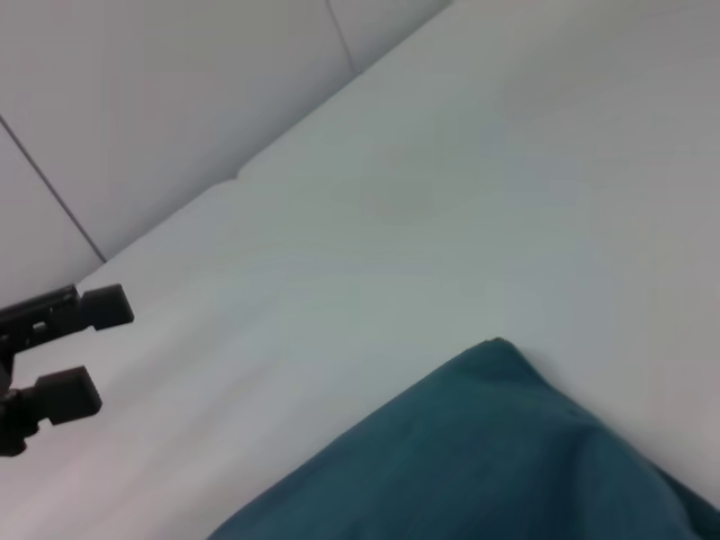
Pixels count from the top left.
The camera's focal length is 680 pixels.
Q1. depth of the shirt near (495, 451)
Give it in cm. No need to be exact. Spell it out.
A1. Thirty-one centimetres

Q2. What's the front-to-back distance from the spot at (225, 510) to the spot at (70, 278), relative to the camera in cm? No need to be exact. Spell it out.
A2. Thirty-five centimetres

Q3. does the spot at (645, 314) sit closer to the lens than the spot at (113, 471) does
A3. Yes

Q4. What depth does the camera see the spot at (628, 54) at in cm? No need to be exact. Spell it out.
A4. Sixty centimetres

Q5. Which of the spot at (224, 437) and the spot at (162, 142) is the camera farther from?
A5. The spot at (162, 142)

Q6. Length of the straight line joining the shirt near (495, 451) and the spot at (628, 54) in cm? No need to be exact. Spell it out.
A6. Forty-three centimetres

